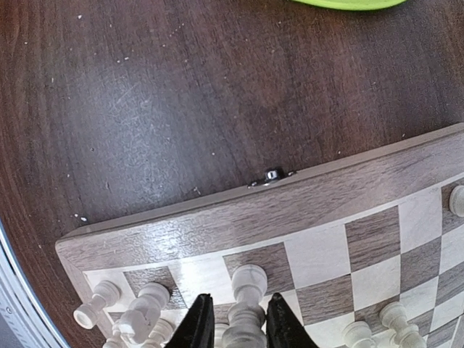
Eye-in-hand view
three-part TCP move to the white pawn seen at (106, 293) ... 7.7 centimetres left, 2.6 centimetres down, 1.7 centimetres forward
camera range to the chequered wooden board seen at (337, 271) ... 11.3 centimetres
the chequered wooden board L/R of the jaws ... right
